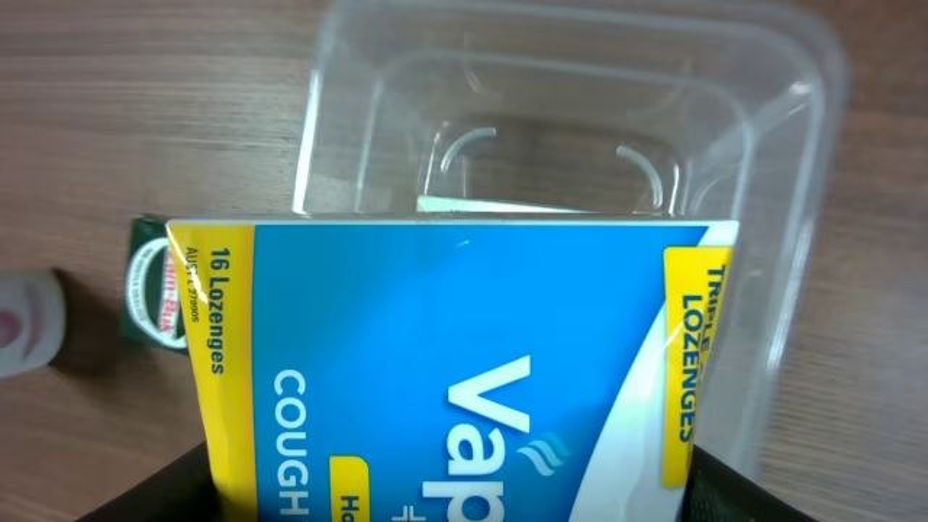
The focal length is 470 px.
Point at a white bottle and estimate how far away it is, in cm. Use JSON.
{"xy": [31, 289], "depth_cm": 26.0}
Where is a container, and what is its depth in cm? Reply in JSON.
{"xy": [619, 108], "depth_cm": 21.0}
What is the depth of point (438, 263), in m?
0.067
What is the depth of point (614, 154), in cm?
21.1
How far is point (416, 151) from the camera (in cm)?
23.0
